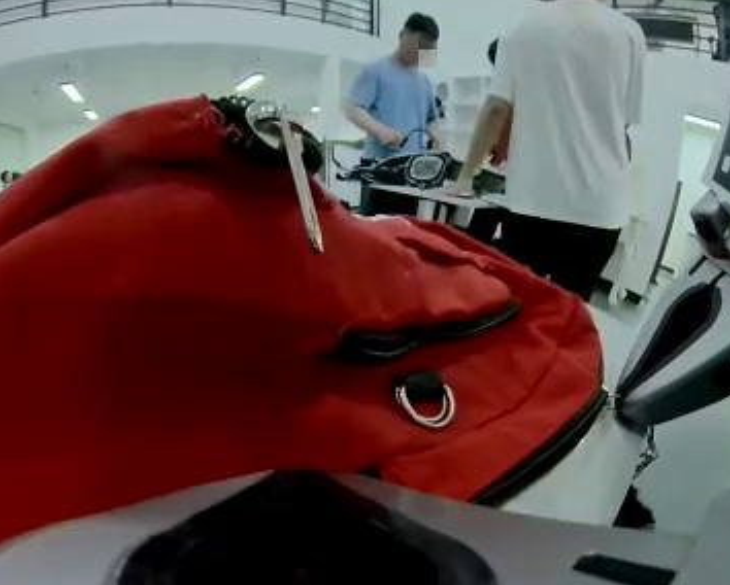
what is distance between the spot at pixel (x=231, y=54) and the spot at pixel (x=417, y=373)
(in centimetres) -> about 504.0 centimetres
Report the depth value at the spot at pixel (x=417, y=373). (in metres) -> about 0.143 metres
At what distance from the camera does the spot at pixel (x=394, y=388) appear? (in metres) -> about 0.134 metres
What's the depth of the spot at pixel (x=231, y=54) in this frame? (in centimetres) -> about 348.7 centimetres
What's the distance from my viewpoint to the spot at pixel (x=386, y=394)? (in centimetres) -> about 13.6 centimetres
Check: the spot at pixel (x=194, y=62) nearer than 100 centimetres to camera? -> no
